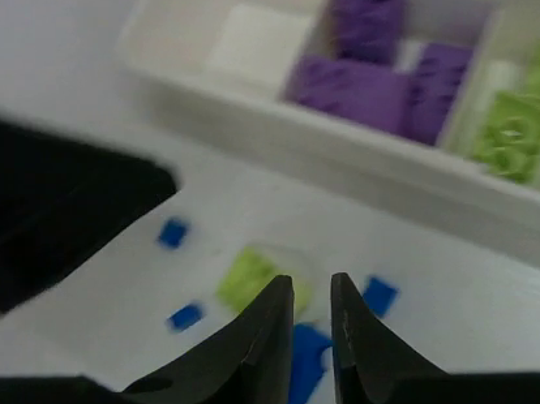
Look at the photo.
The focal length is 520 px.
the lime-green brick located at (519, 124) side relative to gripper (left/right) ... Right
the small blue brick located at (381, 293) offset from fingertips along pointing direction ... 5 cm
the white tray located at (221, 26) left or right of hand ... Left
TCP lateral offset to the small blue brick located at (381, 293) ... 3 cm right
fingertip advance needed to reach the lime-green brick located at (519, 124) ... 10 cm
